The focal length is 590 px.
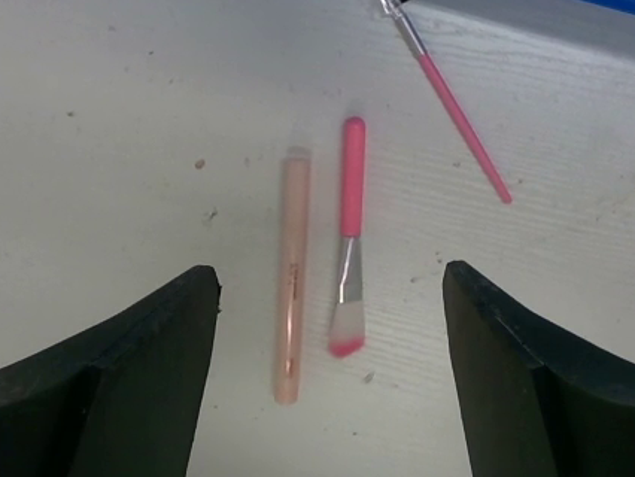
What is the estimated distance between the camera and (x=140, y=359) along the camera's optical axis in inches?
3.87

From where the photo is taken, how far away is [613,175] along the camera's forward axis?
281 mm

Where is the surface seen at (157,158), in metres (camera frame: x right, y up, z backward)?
(-0.081, 0.041, -0.302)

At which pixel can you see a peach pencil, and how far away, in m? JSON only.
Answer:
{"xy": [292, 276], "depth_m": 0.308}

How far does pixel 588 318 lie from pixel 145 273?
0.23m

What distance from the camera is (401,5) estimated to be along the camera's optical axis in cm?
27.0

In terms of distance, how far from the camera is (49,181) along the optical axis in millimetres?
311

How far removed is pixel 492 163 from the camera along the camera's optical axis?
0.29 metres

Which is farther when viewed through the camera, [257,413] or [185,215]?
[257,413]

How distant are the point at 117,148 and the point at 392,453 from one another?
22.1cm

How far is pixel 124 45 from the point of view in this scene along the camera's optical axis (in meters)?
0.29

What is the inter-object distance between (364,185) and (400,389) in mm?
113

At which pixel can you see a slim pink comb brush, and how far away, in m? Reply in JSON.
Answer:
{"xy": [444, 97], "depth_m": 0.278}

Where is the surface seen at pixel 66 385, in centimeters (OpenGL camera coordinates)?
(-3.2, -1.8, -7.7)

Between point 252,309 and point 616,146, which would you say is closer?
point 616,146

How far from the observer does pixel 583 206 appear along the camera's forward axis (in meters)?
0.29

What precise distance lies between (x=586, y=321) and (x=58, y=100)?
0.29 metres

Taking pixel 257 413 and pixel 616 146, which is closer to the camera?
pixel 616 146

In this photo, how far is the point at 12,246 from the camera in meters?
0.32

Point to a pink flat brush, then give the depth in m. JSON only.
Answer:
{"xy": [349, 231], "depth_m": 0.299}
